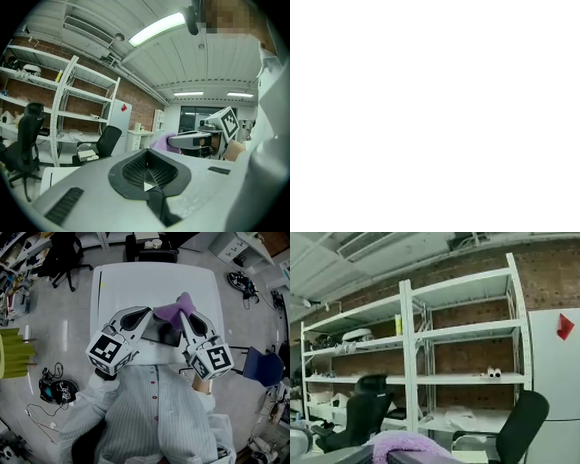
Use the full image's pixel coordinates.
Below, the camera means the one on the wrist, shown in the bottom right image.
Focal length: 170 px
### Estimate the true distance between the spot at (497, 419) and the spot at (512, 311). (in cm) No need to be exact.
They're about 114 cm apart.

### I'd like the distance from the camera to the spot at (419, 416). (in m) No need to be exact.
About 1.56 m.

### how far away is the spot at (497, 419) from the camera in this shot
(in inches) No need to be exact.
Roughly 61 in from the viewpoint.

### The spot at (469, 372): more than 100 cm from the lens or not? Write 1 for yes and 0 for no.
1

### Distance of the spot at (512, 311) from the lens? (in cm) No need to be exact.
That's 187 cm.

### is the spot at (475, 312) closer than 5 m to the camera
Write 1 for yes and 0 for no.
1

